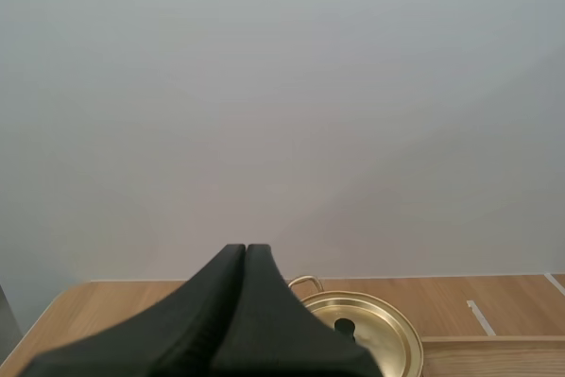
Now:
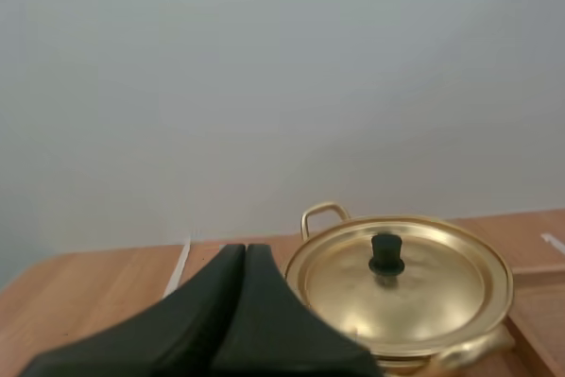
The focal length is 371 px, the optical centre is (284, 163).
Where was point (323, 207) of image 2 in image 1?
[304, 279]
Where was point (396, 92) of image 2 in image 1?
[368, 185]
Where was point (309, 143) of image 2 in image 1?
[297, 216]
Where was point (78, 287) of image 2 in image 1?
[106, 318]
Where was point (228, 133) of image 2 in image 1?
[233, 204]
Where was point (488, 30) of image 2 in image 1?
[442, 147]
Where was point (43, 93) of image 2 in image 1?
[86, 162]
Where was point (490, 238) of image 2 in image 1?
[428, 300]
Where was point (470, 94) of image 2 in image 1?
[425, 191]
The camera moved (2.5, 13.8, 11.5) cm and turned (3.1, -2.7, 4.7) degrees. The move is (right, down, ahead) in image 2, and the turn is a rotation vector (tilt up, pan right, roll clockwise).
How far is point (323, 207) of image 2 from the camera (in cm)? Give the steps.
In image 1: (304, 279)
Lens distortion: small
With the camera's turn undone = (304, 279) rotated by (-3.1, 2.7, -4.7) degrees = (333, 299)
Disparity in y = 299 − 207 = 92 px
Pixels from centre = 299 − 163 = 136 px
Depth = (focal length × move down − pixels from centre × move ahead) ÷ disparity = (371 × 13.8 − 136 × 11.5) ÷ 92 = (5119.8 − 1564) ÷ 92 = 3555.8 ÷ 92 = 38.6 cm
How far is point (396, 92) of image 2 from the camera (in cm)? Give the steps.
In image 1: (368, 185)
Lens distortion: small
With the camera's turn undone = (368, 185) rotated by (-3.1, 2.7, -4.7) degrees = (389, 198)
Disparity in y = 198 − 92 = 106 px
Pixels from centre = 198 − 163 = 35 px
Depth = (focal length × move down − pixels from centre × move ahead) ÷ disparity = (371 × 13.8 − 35 × 11.5) ÷ 106 = (5119.8 − 402.5) ÷ 106 = 4717.3 ÷ 106 = 44.5 cm
